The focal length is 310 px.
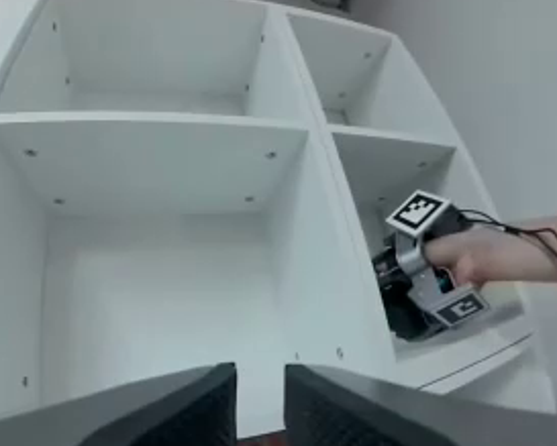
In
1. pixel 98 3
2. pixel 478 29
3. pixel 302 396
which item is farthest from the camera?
pixel 478 29

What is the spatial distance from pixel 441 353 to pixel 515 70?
0.797 m

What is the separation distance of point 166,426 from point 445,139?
0.595m

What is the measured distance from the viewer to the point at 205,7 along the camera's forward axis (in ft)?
1.591

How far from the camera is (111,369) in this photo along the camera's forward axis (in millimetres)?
412

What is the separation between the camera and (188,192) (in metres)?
0.482

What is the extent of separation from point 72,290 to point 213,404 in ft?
1.538

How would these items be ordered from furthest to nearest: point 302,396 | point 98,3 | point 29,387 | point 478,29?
point 478,29
point 98,3
point 29,387
point 302,396

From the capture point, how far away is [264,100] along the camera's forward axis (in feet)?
1.823

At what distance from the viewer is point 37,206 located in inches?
15.98

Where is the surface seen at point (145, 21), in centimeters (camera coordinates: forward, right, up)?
(48.0, -24.4, 37.8)

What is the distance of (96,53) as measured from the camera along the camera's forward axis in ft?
1.672

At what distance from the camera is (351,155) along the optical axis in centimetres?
46.8

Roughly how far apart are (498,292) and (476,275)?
18.9 cm

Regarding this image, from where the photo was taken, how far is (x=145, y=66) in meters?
0.568

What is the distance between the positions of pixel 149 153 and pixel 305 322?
31.6cm

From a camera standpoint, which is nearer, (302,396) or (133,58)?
(302,396)

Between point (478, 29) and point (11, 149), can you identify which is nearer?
point (11, 149)

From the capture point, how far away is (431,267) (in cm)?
33.6

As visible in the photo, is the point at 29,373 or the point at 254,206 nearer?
the point at 29,373

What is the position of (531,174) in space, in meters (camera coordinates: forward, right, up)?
(0.662, 0.645, 0.120)

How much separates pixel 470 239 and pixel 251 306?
35.3cm

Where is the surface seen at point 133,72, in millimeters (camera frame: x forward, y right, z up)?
(574, -306, 322)
